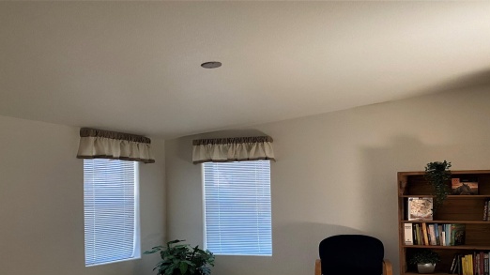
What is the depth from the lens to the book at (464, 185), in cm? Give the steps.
Opposite edges: (451, 186), (478, 186)
Actual span across the line of sight: about 28.0 cm
Apparent span = 478 - 451 = 27 px
Focal length: about 530 px
Distance from the camera = focal length * actual span / apparent span = 530 * 28.0 / 27 = 549.6 cm
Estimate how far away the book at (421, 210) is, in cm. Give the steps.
Opposite edges: (407, 208), (433, 208)
Actual span across the line of sight: about 26.9 cm
Apparent span = 433 - 407 = 26 px
Distance from the camera = focal length * actual span / apparent span = 530 * 26.9 / 26 = 548.3 cm
